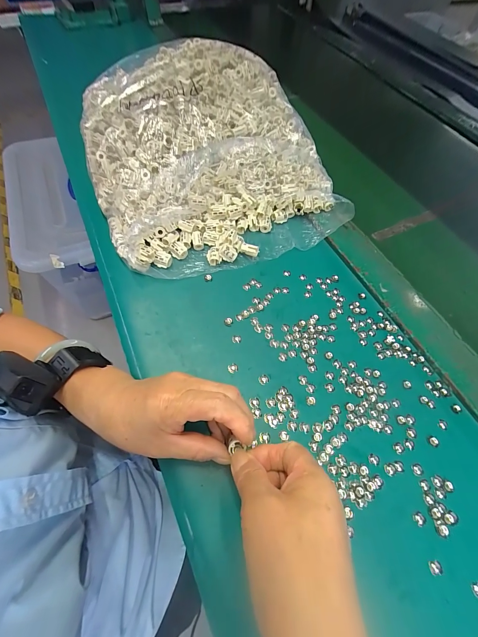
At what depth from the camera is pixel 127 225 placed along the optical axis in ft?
1.211

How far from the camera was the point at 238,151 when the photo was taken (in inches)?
15.45

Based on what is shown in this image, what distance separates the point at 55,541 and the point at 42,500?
3.5cm

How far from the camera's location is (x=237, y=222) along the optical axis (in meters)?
0.393

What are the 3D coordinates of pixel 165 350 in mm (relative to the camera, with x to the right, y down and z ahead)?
(-80, 35, 300)

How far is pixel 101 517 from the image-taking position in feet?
0.986

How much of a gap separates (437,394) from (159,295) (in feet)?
1.092

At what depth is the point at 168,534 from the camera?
39.7cm

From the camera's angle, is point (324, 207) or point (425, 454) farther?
point (324, 207)

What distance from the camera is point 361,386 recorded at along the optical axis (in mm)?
297

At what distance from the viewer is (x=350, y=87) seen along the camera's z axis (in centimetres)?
79.8

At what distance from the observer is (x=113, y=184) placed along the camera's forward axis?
14.69 inches

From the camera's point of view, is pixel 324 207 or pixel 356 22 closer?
pixel 324 207

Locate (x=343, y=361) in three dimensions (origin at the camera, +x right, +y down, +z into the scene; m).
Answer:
(0.118, 0.048, 0.311)

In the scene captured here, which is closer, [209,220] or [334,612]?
[334,612]

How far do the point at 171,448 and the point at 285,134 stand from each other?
0.457m

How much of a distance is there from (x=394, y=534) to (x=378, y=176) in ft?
1.740

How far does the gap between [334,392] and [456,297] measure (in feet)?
0.755

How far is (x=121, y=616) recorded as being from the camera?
30.6 centimetres

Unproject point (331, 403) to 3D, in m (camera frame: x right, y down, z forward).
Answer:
(0.095, 0.088, 0.286)

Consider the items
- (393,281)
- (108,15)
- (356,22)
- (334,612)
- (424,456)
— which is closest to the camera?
(334,612)

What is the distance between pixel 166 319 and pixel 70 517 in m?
0.194

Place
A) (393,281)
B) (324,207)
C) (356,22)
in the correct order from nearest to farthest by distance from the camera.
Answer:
(393,281) → (324,207) → (356,22)
